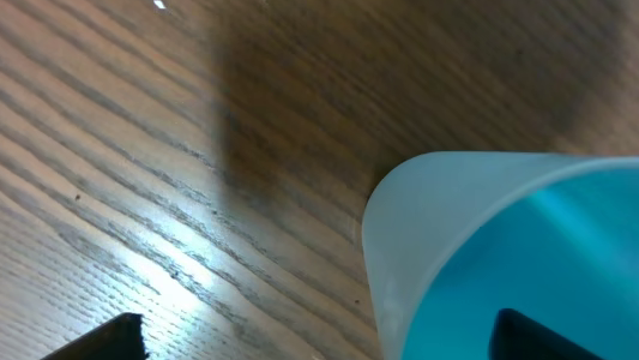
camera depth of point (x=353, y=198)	6 in
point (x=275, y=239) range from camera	6 in
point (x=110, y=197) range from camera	6 in
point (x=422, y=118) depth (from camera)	6 in
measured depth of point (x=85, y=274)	6 in
